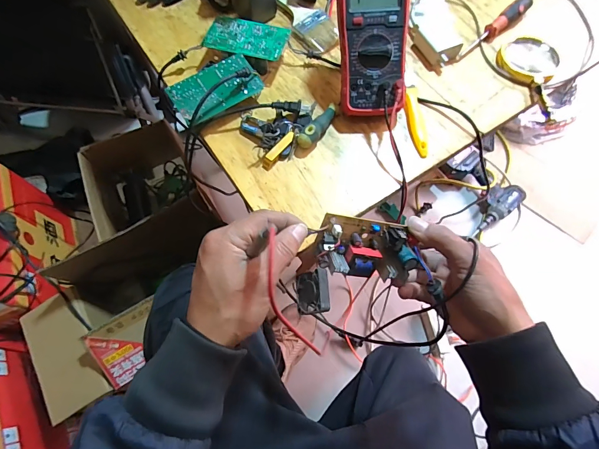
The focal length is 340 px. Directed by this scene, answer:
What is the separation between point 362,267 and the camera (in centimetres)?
33.0

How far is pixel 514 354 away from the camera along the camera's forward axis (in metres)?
0.29

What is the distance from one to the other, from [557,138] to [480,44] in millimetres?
774

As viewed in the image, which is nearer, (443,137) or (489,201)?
(443,137)

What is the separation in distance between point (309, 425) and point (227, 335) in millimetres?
249

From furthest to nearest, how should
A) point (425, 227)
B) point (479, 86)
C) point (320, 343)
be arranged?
point (320, 343)
point (479, 86)
point (425, 227)

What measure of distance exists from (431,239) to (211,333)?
0.698 feet

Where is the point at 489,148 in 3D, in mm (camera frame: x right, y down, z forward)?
(611, -245, 1097)

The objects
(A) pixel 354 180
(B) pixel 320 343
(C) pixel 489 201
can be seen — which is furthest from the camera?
(C) pixel 489 201

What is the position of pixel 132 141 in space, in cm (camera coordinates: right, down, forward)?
(-49.3, -24.7, 101.0)

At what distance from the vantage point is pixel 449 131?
48.5 cm

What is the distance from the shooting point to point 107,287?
771 millimetres

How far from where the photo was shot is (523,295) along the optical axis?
109.6 centimetres

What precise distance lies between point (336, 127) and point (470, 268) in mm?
283

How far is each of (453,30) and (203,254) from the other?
1.704ft

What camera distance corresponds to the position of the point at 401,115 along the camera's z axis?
499 millimetres

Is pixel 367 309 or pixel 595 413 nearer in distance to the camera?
pixel 595 413

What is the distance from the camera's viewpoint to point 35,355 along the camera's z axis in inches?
25.52

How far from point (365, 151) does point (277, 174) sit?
0.13 m

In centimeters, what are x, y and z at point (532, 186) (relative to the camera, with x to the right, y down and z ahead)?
(71.5, -11.7, 105.0)

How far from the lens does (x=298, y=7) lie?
57.5 centimetres

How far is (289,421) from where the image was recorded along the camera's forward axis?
0.42m

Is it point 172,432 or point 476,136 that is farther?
point 476,136
